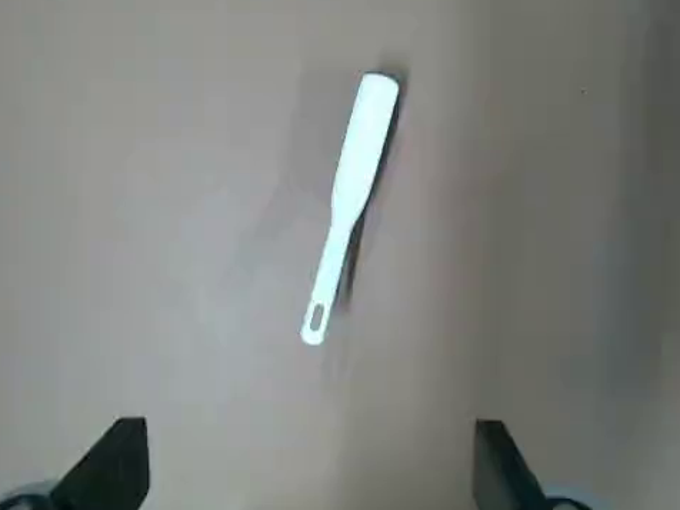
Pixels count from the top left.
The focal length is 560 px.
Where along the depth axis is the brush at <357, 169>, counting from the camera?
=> 56.5 centimeters
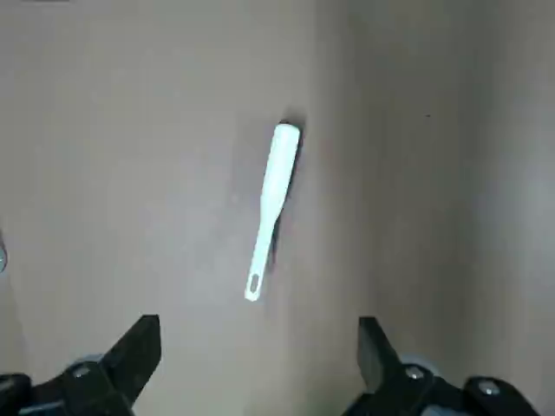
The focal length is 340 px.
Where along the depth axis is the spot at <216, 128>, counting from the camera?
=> 55.2 centimeters
